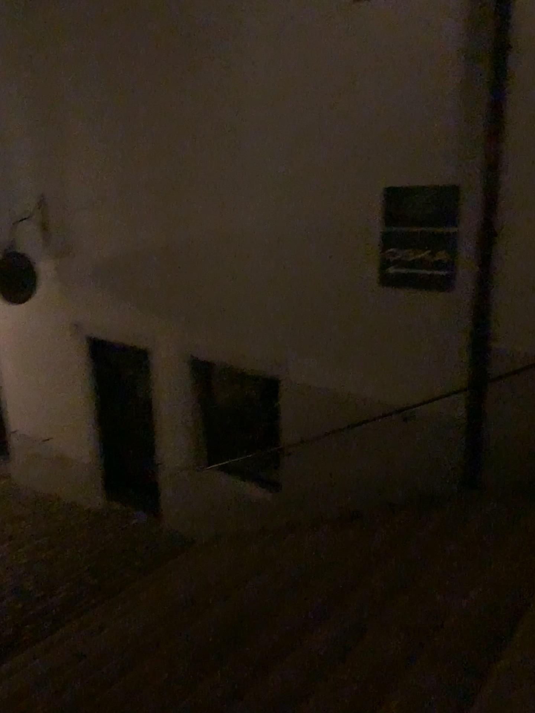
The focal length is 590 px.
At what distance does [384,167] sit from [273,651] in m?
3.14

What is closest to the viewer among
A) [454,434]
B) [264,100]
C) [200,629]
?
[200,629]

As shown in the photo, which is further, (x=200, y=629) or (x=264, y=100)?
(x=264, y=100)

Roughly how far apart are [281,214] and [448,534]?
8.90ft

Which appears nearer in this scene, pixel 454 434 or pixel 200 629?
pixel 200 629

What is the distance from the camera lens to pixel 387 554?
3668mm

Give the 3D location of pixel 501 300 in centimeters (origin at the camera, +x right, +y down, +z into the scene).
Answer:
(152, -31, 380)

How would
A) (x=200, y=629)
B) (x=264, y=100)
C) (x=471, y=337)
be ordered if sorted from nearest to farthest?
(x=200, y=629), (x=471, y=337), (x=264, y=100)

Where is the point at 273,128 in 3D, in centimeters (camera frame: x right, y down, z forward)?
(5, -174, 465)

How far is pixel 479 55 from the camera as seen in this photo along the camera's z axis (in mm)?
3574

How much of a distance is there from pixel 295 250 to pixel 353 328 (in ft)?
2.63

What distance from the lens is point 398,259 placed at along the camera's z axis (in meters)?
4.23

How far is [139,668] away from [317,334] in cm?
272

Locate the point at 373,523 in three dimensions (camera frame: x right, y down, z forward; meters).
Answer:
(0.81, 1.33, 4.47)

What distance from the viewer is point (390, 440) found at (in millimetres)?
4656

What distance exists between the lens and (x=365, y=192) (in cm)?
428

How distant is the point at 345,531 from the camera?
4.49 meters

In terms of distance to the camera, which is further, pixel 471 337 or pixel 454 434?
pixel 454 434

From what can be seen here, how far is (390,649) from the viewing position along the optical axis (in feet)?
8.28

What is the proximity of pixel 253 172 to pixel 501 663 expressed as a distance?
3960mm

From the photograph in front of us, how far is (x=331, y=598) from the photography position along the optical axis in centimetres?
329

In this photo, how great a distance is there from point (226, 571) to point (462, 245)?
120 inches

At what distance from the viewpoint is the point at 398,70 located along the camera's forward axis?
3.92 meters
